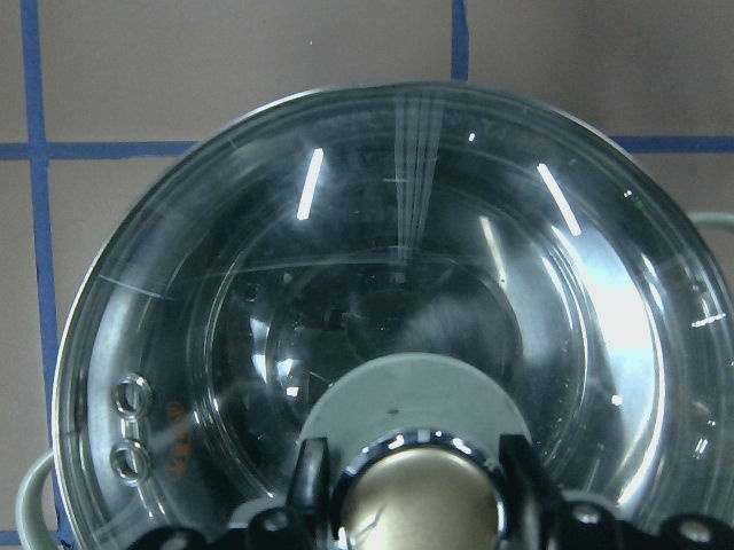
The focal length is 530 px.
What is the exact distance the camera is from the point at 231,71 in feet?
0.986

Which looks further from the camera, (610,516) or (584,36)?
(584,36)

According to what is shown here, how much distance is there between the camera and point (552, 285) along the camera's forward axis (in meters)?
0.228

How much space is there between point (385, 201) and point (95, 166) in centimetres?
18.9

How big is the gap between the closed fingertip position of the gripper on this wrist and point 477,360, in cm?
9.4

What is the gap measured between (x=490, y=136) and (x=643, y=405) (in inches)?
4.82

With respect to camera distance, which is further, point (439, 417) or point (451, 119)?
point (451, 119)

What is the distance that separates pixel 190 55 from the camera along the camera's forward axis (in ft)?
0.983

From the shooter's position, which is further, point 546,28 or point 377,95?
point 546,28

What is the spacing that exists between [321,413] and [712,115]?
290 millimetres

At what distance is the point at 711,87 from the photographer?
30.3 centimetres

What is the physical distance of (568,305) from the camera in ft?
0.747

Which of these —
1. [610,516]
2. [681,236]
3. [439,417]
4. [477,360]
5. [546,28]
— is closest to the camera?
[610,516]

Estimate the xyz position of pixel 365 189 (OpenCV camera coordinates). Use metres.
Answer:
(-0.003, -0.034, 0.215)

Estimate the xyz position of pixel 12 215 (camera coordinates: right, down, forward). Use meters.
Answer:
(-0.210, -0.034, 0.308)

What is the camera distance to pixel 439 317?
0.243 m

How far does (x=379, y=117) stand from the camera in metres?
0.193

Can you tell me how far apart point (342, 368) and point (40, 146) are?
0.220 meters

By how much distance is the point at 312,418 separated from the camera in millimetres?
156

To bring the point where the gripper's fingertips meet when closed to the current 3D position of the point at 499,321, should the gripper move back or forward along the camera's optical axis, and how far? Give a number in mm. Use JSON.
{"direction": "forward", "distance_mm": 82}

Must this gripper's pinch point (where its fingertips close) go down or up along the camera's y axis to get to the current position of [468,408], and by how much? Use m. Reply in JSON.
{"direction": "up", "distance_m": 0.020}

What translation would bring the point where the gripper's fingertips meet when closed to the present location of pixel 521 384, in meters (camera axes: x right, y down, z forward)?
(0.057, -0.007, 0.084)

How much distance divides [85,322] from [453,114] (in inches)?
5.76

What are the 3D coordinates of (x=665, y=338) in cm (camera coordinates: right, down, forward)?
(11.2, 2.5, 20.2)

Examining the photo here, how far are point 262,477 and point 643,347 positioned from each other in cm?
17.1

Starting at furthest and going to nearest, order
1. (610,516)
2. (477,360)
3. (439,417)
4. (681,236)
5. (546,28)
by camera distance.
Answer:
1. (546,28)
2. (477,360)
3. (681,236)
4. (439,417)
5. (610,516)

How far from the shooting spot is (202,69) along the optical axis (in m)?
0.300
